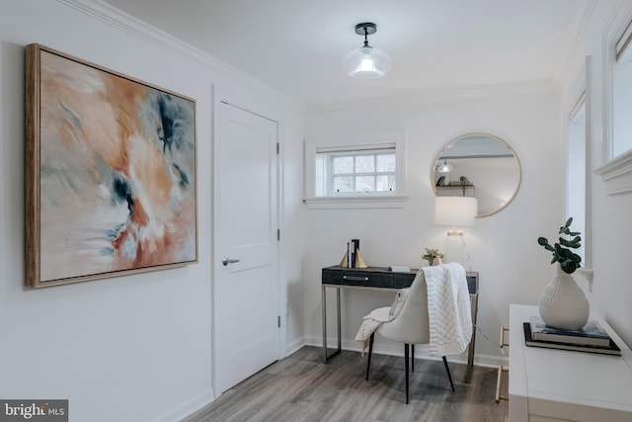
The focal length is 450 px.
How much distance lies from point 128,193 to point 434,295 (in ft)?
6.51

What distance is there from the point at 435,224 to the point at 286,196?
1.37 m

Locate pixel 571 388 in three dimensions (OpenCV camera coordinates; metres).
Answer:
(0.71, 0.49, 1.25)

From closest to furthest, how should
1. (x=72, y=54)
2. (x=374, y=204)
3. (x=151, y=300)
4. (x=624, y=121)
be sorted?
(x=624, y=121) < (x=72, y=54) < (x=151, y=300) < (x=374, y=204)

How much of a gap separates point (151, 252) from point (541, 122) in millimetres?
3151

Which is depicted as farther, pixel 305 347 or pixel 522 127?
pixel 305 347

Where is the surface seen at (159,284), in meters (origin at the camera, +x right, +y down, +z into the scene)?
(-0.94, 0.44, 2.71)

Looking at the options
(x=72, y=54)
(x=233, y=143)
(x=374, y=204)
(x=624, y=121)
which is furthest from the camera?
(x=374, y=204)

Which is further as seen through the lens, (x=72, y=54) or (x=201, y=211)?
(x=201, y=211)

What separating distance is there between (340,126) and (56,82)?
9.03 feet

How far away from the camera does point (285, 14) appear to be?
2434mm

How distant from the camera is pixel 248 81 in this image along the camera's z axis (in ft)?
11.7

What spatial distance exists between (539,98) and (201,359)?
10.8 ft

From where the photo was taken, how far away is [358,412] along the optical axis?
298 centimetres

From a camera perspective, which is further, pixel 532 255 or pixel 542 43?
pixel 532 255

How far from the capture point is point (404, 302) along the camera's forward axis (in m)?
3.15

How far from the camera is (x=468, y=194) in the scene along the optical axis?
3.90m

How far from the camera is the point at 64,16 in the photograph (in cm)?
217

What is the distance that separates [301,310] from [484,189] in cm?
207

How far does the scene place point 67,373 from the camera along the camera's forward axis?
2.15 metres

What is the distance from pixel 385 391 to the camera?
3.32 m

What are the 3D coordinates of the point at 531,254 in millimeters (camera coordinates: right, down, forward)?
(1776, 358, 3727)

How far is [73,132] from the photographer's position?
214cm
